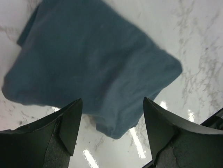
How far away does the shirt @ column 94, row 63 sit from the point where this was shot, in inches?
8.1 inches

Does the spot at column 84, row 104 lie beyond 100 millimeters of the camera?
yes

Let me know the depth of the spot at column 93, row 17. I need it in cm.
19.5 centimeters

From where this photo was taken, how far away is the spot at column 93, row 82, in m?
0.214 meters

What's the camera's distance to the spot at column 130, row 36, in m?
0.216 meters

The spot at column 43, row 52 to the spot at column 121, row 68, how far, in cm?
11.4 centimeters

